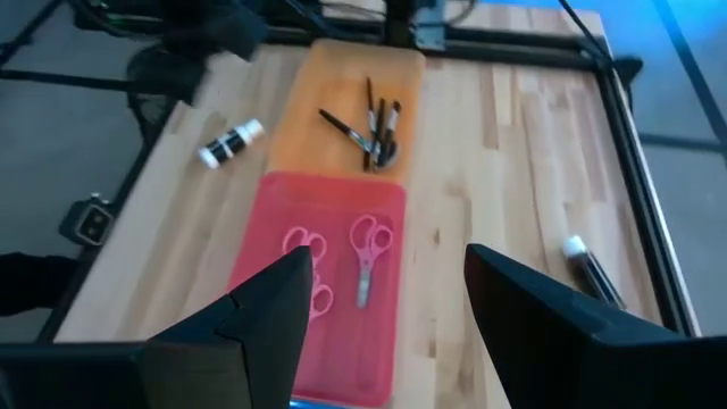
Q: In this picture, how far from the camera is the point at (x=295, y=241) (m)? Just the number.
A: 0.492
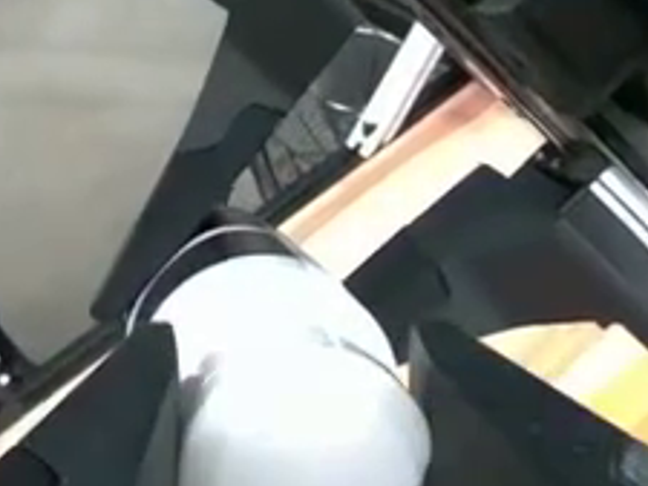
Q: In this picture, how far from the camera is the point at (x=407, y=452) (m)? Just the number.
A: 0.100
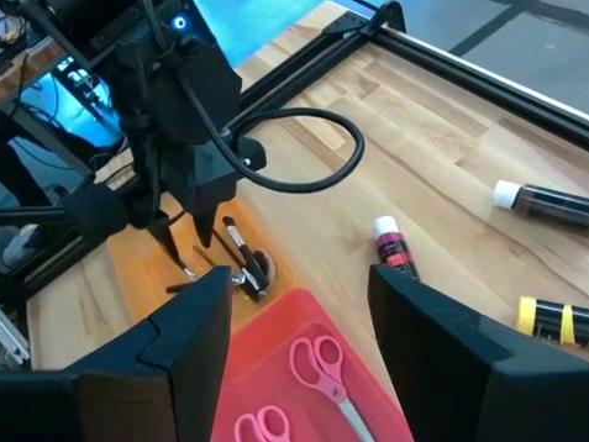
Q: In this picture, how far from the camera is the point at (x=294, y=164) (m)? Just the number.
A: 0.590
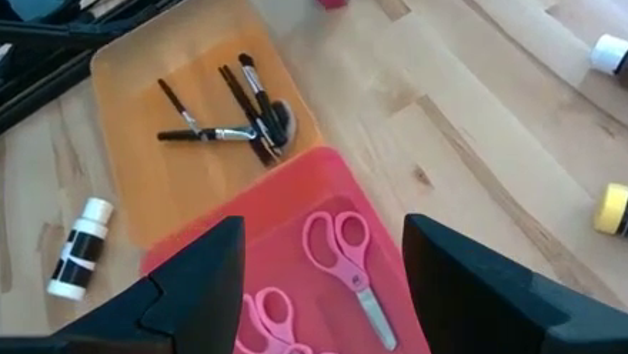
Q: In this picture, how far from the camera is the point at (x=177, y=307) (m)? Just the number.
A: 0.063
